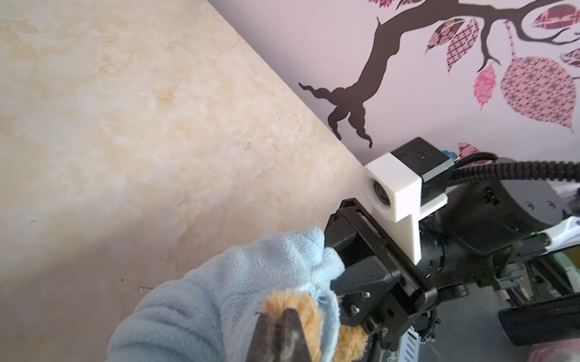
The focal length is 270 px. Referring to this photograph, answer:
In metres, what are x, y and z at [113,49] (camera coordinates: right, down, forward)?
(-0.286, -0.199, 0.411)

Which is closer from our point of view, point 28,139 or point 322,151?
point 28,139

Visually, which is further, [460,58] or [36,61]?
[460,58]

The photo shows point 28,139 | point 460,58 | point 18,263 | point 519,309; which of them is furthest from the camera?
point 519,309

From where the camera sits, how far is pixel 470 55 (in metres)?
0.551

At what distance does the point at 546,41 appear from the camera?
49.7 cm

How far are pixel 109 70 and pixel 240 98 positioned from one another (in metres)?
0.227

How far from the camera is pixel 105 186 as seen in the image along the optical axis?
0.984ft

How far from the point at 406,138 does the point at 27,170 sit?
2.308ft

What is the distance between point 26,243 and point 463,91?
0.741 meters

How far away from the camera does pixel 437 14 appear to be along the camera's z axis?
544mm

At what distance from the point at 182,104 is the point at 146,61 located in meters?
0.096

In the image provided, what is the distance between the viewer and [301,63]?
707 millimetres

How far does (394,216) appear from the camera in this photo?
169 mm

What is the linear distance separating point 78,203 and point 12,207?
0.052 metres

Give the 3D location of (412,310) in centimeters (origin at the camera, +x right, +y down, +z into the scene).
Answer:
(9.1, 9.1, 20.7)

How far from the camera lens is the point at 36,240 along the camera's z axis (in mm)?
240

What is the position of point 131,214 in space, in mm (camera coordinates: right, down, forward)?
(-186, 36, 301)

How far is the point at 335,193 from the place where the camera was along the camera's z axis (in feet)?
1.805

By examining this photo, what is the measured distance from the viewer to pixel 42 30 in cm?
35.4

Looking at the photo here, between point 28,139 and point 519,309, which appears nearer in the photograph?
point 28,139

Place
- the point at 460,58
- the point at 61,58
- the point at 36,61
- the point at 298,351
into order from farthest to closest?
the point at 460,58 > the point at 61,58 > the point at 36,61 > the point at 298,351

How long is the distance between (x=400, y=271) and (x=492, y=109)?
53.8 centimetres
